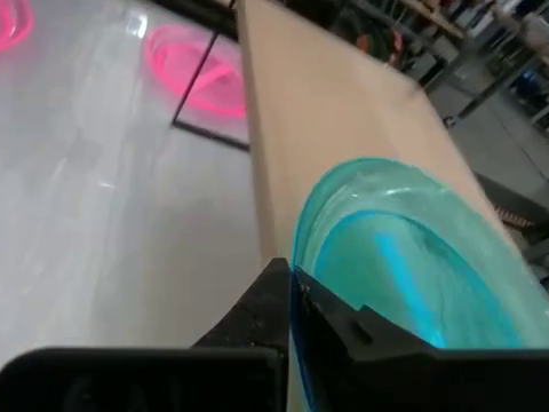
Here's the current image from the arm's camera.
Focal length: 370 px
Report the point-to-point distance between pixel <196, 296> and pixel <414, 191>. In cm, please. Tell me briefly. 16.8 cm or so.
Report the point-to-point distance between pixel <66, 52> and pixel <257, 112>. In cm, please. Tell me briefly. 27.2 cm or so.
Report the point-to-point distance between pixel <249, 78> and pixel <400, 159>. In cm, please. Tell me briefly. 10.5 cm or so.
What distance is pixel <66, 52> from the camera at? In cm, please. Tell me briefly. About 34.2 cm.
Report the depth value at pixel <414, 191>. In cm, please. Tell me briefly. It's about 18.6 cm away.
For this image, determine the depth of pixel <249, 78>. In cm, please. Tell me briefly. Looks like 20.3 cm.
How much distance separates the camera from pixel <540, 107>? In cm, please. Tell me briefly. That's 489.3 cm.
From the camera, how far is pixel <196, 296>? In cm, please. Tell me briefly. Close to 26.9 cm.
